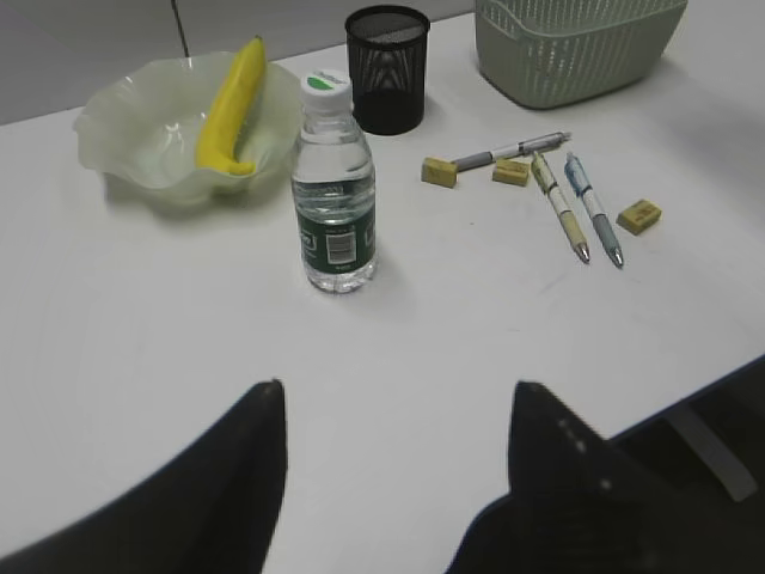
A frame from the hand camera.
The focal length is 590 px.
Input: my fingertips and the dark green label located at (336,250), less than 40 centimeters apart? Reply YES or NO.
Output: YES
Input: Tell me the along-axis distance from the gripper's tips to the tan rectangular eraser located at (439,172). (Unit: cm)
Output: 43 centimeters
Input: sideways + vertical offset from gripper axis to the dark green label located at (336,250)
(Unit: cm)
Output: left by 4 centimeters, then down by 7 centimeters
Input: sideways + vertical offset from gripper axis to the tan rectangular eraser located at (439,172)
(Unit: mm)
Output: right by 46 millimeters, then down by 38 millimeters
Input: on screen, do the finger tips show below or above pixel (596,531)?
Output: above
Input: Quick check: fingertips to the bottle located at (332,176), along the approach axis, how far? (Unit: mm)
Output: 275 millimeters
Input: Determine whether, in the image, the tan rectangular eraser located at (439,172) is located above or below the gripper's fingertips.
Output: above
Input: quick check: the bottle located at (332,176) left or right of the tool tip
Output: left
